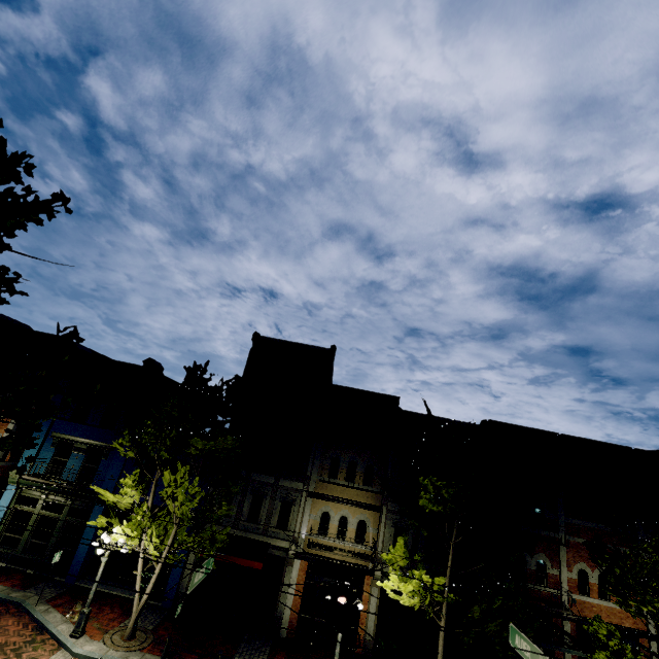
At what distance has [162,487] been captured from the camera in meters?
18.0

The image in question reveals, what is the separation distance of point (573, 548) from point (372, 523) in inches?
409

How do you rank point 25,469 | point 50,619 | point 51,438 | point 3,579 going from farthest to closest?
point 51,438 → point 3,579 → point 50,619 → point 25,469

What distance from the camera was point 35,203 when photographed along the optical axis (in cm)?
252

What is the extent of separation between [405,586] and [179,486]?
31.8ft

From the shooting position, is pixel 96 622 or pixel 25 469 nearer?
pixel 25 469

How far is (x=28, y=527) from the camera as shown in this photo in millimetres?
17141

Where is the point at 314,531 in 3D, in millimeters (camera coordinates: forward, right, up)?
(17422, -789, -10698)

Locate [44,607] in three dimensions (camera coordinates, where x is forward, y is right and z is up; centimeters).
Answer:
(1395, -1205, -1174)

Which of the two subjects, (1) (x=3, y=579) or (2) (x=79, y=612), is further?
(1) (x=3, y=579)

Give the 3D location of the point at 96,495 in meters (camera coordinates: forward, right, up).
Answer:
(17.34, -12.28, -8.75)

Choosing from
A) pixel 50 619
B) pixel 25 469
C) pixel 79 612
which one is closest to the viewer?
pixel 25 469

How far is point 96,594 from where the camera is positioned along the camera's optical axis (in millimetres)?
15742

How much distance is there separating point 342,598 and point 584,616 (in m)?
15.9

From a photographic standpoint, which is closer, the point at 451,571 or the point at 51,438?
the point at 451,571

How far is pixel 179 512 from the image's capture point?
14.0 metres

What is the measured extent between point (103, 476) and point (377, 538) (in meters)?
15.2

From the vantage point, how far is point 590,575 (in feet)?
54.6

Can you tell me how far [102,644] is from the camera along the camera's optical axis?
12461 mm

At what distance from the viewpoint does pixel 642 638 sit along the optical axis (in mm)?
15742

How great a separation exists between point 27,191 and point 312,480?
719 inches

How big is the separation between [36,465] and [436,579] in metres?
19.8

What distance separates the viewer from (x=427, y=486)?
13312mm
